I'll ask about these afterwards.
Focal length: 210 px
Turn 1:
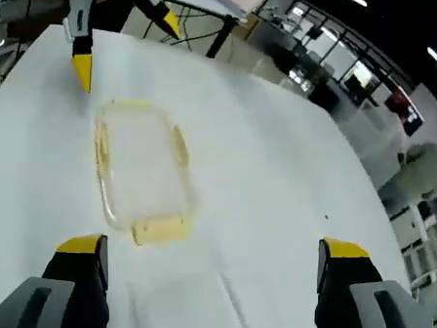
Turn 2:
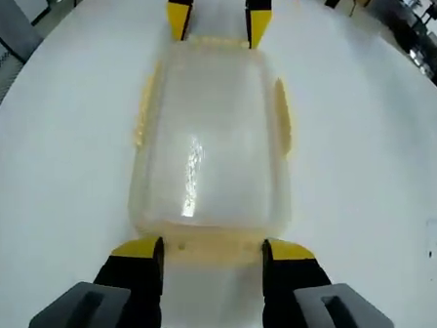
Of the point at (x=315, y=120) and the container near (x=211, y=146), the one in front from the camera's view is the container near (x=211, y=146).
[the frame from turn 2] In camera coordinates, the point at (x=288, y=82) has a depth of 19.2 cm.
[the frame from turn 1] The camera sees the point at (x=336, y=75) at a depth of 444.2 cm.
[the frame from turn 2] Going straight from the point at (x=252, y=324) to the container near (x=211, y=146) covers 13.8 cm.
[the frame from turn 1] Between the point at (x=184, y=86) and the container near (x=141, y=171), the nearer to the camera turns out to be the container near (x=141, y=171).
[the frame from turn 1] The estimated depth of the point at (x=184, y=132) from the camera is 31.1 cm.
